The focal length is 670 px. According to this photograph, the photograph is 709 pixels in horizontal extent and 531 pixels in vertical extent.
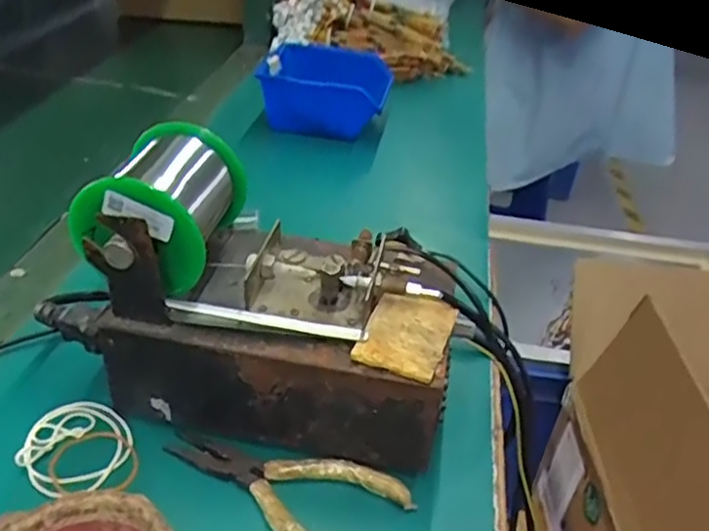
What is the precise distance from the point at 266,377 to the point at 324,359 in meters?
0.033

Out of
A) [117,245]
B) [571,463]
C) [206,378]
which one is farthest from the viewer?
[571,463]

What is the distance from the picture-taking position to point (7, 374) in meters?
0.396

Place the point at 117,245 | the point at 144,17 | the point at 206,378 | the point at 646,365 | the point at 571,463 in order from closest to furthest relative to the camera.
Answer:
the point at 117,245, the point at 206,378, the point at 646,365, the point at 571,463, the point at 144,17

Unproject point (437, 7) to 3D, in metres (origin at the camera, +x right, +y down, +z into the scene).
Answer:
(0.116, -0.360, 0.929)

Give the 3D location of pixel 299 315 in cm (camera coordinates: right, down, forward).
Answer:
(-2.9, 2.7, 35.5)

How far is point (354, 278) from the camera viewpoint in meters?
0.360

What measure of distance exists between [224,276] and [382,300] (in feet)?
0.295

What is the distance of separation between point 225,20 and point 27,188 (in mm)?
428

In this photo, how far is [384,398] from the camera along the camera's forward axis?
329 mm

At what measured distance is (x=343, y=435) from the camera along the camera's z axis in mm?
351

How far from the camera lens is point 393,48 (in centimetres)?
87.2

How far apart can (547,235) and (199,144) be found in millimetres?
1091

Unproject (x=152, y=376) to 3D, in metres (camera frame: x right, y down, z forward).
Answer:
(-0.107, 0.059, 0.353)

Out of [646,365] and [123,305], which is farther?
[646,365]

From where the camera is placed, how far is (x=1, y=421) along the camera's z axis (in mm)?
366

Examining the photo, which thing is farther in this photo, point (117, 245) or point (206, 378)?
point (206, 378)

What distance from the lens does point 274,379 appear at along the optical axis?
33.8cm

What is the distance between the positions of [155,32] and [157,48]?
2.3 centimetres

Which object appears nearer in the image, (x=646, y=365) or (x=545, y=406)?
(x=646, y=365)

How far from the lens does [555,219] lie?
1.369 metres

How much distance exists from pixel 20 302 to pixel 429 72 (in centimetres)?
60.9

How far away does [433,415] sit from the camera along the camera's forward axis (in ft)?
1.085
